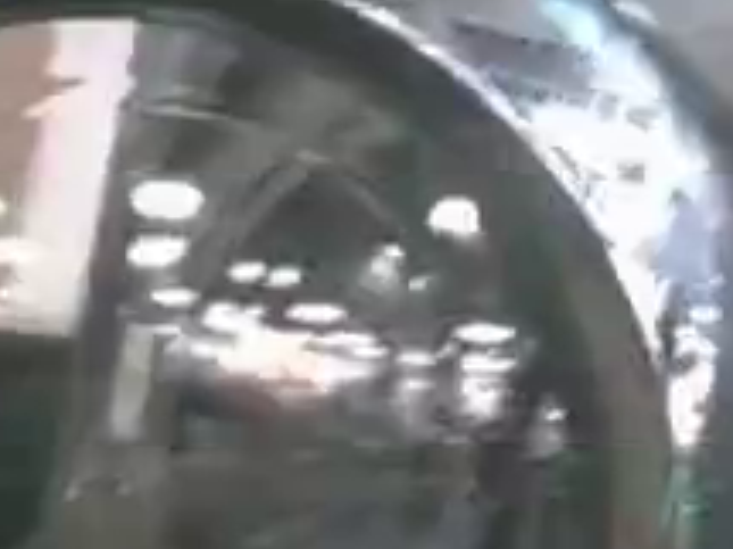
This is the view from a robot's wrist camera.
Prompt: Say whether point (93, 431) is located less than 10 centimeters from the camera that shot this. Yes or no?
Response: no

Prompt: Give me the depth of point (52, 161). Tell me briefly.
Response: The camera is 22.2 centimeters from point (52, 161).

Prompt: Tell me the distance from the viewpoint to point (697, 485). Tell me briefly.
Response: Approximately 19.6 centimeters.

Prompt: How far away does point (683, 254) sit from the point where this was shot? Tell me briefly.
Response: Depth: 20.0 centimeters.

Prompt: Is point (311, 216) less than 52 centimeters from the camera? Yes or no?
Response: yes

